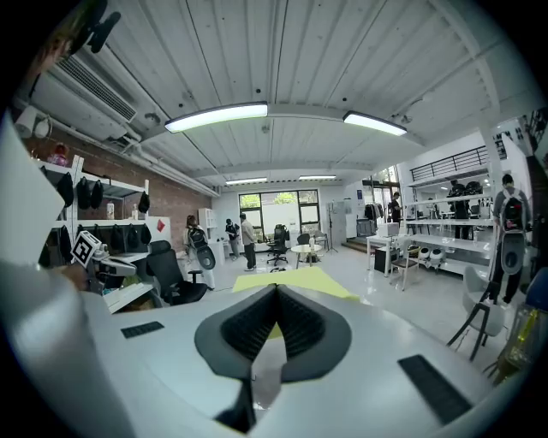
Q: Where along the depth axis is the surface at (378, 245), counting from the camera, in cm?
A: 460.9 cm
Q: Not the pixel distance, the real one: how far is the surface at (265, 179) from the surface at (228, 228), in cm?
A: 257.5 cm
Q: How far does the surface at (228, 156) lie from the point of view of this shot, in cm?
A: 358.7 cm
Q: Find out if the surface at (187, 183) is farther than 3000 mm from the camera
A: yes
